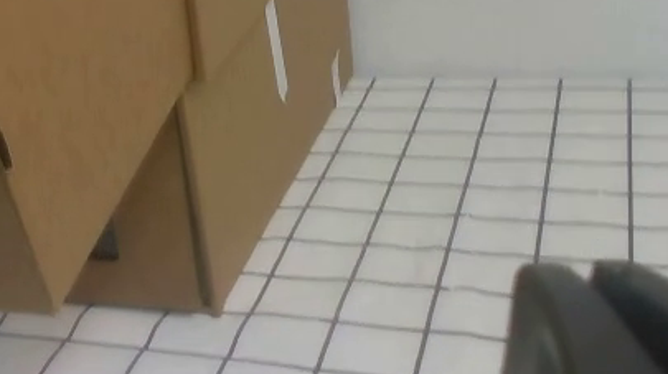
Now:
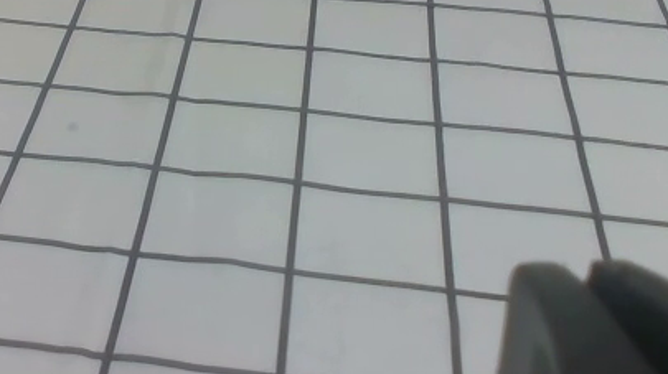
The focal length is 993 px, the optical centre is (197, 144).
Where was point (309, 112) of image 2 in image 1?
out of view
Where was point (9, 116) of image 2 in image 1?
out of view
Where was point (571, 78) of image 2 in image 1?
out of view
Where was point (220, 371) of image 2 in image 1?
out of view
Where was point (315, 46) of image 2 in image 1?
out of view
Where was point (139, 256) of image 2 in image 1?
out of view
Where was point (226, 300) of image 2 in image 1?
out of view
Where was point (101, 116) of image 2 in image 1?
out of view
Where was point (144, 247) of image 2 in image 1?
out of view
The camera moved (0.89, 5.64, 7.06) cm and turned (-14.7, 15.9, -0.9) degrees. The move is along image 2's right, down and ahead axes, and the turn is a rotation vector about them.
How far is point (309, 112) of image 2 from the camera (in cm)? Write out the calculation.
In image 1: out of view, so can't triangulate
Depth by eye ≈ 33.7 cm
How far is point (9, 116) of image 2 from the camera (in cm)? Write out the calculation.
In image 1: out of view, so can't triangulate
Depth by eye ≈ 33.3 cm
